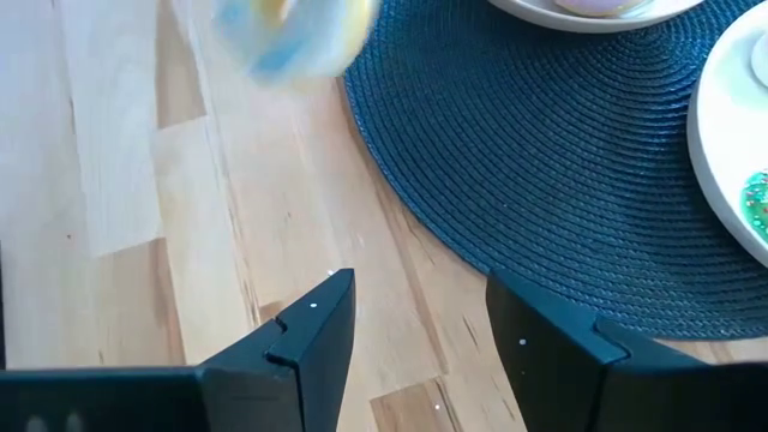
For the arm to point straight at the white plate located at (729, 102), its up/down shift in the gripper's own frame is 1.6 inches up.
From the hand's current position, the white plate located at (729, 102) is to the right.
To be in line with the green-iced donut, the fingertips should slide 6.9 inches right.
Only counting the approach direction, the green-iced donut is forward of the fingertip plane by 3.7 inches.
